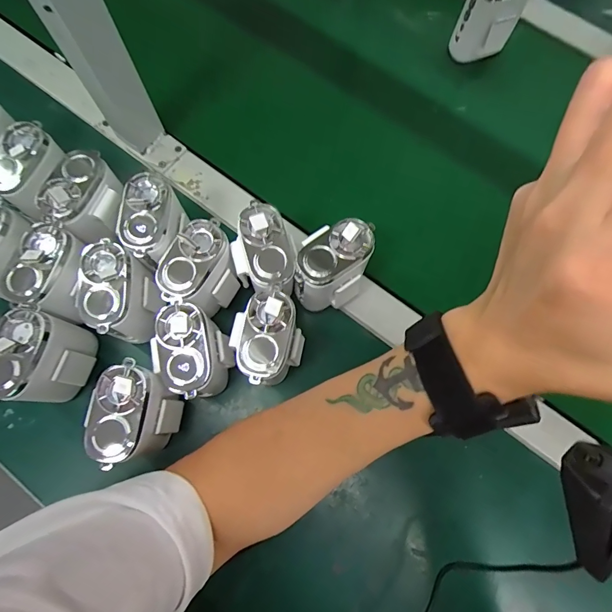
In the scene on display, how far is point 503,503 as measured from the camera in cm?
34.0

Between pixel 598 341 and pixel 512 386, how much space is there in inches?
1.86

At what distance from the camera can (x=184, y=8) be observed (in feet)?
1.298

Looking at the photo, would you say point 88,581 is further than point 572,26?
No

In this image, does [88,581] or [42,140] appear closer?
[88,581]

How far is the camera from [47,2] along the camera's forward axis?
0.266 meters

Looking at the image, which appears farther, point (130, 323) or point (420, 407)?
point (130, 323)

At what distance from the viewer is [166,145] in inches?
16.57

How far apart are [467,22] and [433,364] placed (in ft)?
1.416

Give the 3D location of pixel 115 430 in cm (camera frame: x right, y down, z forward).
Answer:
(-13.5, 8.8, 27.6)

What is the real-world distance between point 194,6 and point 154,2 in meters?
0.066

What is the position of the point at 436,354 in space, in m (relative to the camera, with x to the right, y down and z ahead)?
(0.066, 0.025, 0.198)

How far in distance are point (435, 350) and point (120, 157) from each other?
0.343 m

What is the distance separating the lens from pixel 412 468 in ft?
1.135

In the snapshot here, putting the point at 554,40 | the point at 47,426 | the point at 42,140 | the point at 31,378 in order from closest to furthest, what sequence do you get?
the point at 31,378
the point at 42,140
the point at 47,426
the point at 554,40

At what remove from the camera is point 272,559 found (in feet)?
1.059

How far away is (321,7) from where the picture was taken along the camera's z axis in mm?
495

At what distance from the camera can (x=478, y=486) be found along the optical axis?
344 millimetres

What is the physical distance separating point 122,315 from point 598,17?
0.657 metres

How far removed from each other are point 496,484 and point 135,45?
496 millimetres

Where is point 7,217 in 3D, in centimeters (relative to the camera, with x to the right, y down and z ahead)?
(-24.7, -7.3, 32.3)

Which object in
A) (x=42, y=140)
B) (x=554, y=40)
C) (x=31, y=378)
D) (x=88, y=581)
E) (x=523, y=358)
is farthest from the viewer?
(x=554, y=40)

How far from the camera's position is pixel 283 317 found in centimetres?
29.9
